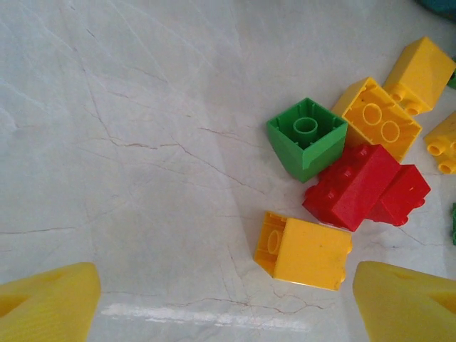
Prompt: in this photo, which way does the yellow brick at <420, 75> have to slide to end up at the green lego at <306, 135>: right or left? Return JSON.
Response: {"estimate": "left"}

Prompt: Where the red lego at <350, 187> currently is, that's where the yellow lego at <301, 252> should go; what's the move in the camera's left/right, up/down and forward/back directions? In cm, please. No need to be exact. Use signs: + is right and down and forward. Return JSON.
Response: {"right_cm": 3, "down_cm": -3, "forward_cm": 1}

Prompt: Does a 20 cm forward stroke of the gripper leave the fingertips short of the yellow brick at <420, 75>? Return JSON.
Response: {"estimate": false}

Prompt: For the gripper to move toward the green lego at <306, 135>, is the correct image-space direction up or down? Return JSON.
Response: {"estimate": "up"}

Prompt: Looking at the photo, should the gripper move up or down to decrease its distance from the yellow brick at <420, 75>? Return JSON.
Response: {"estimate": "up"}

